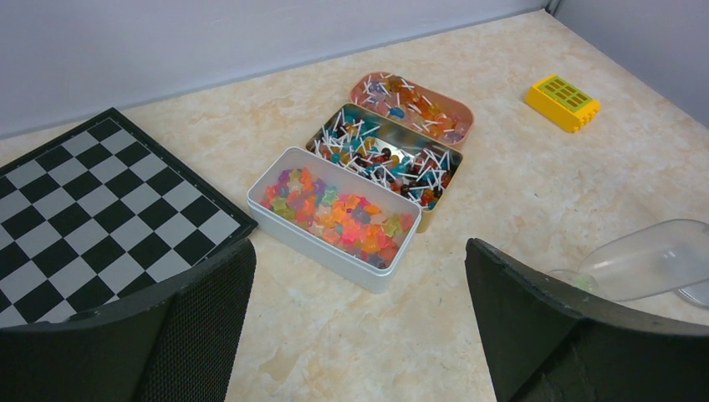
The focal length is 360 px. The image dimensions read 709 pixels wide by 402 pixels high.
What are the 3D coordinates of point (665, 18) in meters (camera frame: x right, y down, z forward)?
(0.566, -0.339, 0.664)

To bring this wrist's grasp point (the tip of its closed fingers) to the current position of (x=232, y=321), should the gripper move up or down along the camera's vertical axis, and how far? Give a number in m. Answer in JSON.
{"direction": "down", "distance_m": 0.021}

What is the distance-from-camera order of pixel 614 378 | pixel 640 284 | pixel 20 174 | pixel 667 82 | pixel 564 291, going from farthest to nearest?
pixel 667 82, pixel 20 174, pixel 640 284, pixel 564 291, pixel 614 378

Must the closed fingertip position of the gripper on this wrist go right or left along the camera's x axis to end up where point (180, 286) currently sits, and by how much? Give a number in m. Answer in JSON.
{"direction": "left", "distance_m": 0.046}

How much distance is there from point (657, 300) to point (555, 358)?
47.9 centimetres

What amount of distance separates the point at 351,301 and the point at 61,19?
524 mm

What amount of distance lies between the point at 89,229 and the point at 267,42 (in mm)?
397

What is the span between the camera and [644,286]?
0.337m

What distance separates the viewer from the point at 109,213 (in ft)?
1.435

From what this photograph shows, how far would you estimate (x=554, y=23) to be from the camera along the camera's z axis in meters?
0.785

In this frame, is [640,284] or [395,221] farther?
[395,221]

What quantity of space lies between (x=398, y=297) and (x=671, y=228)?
273 millimetres

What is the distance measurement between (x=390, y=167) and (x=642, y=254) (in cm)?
30.1

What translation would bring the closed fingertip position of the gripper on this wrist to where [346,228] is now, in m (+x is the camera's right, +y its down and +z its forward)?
(-0.017, 0.014, 0.302)

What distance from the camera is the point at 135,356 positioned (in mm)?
69

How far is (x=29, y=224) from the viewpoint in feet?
1.391

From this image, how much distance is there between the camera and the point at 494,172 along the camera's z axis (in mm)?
532

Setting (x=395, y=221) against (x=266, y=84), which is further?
(x=266, y=84)

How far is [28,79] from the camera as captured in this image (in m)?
0.504

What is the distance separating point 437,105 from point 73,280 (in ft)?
1.727

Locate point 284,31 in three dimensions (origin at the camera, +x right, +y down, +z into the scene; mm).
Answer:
(-130, -292, 619)

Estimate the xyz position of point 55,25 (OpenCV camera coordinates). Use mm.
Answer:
(-402, -231, 471)

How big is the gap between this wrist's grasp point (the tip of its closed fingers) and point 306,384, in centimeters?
27.5

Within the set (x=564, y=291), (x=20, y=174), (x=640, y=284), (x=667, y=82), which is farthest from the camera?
(x=667, y=82)

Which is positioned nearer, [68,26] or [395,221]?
[395,221]

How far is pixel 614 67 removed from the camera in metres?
0.700

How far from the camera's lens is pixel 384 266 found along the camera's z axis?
416 millimetres
